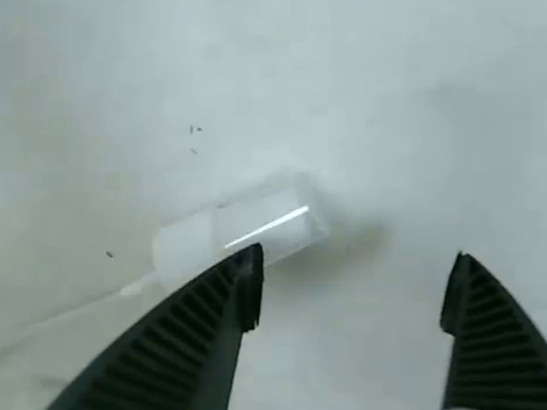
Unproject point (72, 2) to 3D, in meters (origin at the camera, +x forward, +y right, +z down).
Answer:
(0.134, -0.050, -0.050)

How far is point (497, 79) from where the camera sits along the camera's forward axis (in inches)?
5.57

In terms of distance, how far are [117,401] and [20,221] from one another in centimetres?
10.2

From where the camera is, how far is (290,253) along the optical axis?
16.9 cm

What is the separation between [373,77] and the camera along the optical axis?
0.14 m

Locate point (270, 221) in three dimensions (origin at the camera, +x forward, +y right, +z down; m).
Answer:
(0.163, -0.001, 0.005)

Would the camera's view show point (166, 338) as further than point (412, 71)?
No

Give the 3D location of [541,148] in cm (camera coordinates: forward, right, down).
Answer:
(15.2, 7.9, -1.7)

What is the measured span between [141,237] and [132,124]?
0.04 meters

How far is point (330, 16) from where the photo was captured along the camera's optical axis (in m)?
0.13

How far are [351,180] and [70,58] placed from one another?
84mm

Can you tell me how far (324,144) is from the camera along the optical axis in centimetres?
15.1

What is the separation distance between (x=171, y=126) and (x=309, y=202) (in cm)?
4.7

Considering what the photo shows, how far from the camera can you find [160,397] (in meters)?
0.09

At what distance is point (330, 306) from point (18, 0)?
131 mm

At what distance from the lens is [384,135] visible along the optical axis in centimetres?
15.0

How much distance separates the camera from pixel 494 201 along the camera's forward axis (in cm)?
16.1

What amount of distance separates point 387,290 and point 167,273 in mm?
76

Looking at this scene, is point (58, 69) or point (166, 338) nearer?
point (166, 338)

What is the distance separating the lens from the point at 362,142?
151mm
